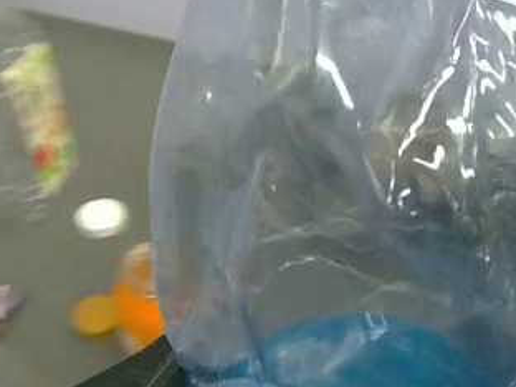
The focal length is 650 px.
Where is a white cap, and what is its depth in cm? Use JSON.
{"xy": [100, 215], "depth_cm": 61.9}
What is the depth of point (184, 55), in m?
0.09
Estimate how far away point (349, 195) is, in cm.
8.1
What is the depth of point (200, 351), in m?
0.09
